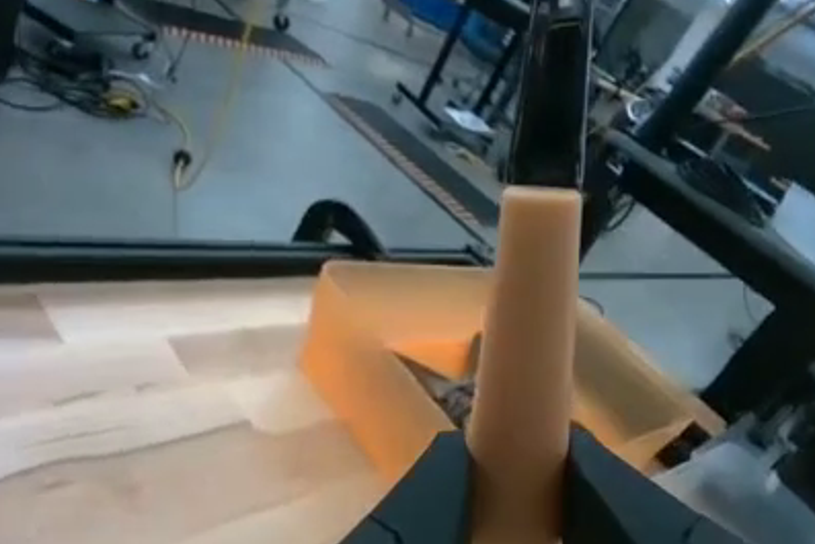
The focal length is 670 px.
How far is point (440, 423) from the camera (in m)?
0.35
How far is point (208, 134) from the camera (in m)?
2.85
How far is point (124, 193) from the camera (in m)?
2.17
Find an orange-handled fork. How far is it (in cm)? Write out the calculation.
Location: (528, 278)
Edges: (482, 336), (574, 343)
Apparent span = √((574 − 482)² + (343 − 336)²) = 92 px
Real span ≈ 1.3 cm
Depth = focal length × real span ÷ apparent span = 670 × 1.3 ÷ 92 = 9.5 cm
